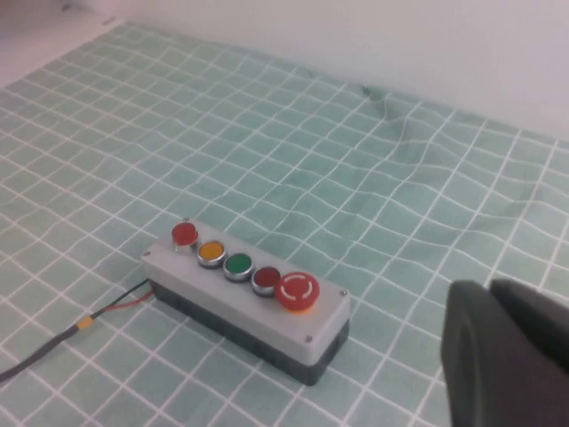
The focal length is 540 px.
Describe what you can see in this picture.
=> A grey control box with a row of round, coloured buttons sits on a green striped surface, with a cable coming from its left end. A pale area is visible along the top of the view, and part of a dark gripper shows at the lower right.
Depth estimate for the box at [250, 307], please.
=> approx. 47.6 cm
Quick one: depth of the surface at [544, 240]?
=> approx. 59.7 cm
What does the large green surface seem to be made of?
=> It seems to be made of fabric, like a cloth laid flat.
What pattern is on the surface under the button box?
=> It has thin, light parallel stripes on a green background.
